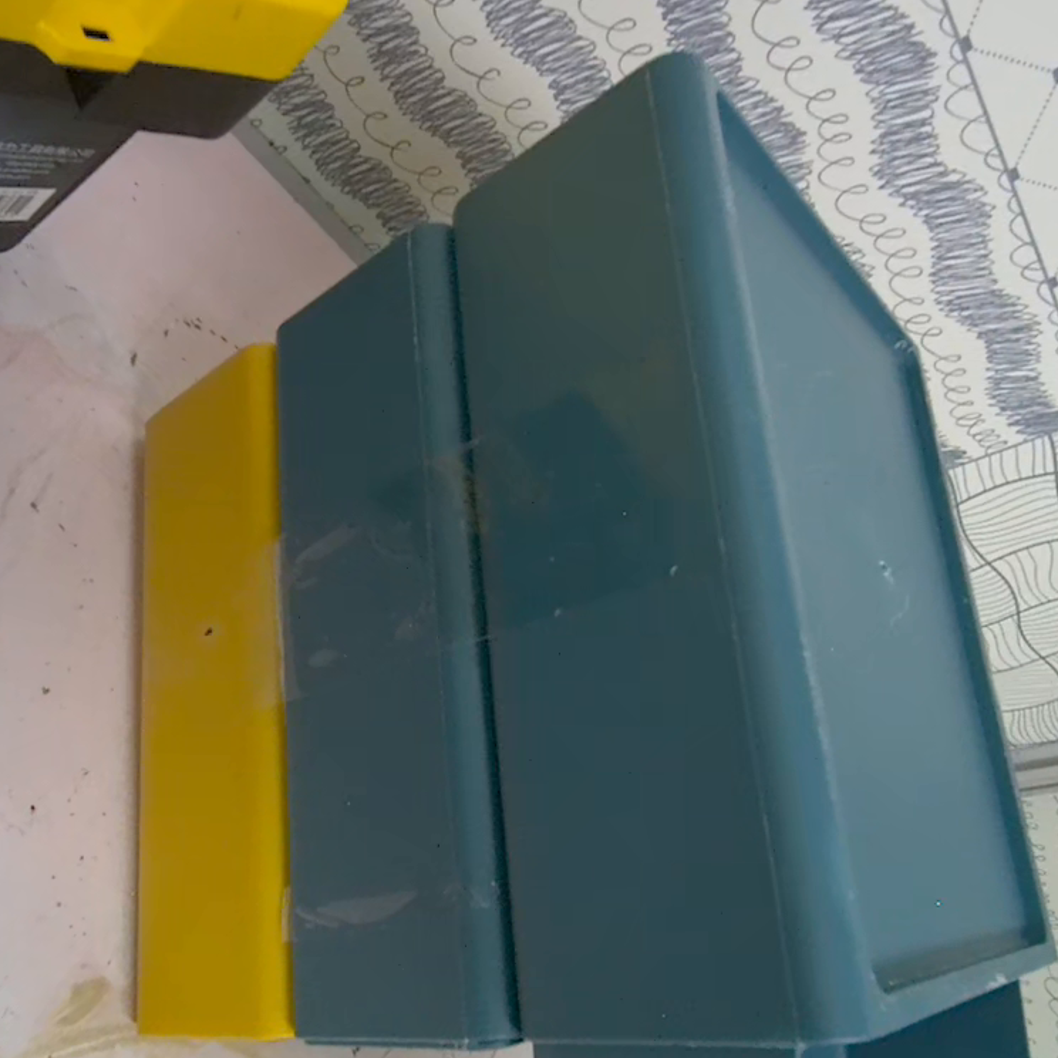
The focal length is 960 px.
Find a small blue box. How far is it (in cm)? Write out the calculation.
Location: (765, 838)
Endpoints: (691, 58), (791, 1043)
Size in the image = sqrt((791 - 691)^2 + (1043 - 58)^2) = 990 px
Real size: about 19.6 cm
Distance from the camera = focal length * real size / size in the image = 960 * 19.6 / 990 = 19.0 cm
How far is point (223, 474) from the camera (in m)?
0.306
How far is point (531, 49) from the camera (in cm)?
42.6
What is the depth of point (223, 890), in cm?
27.5
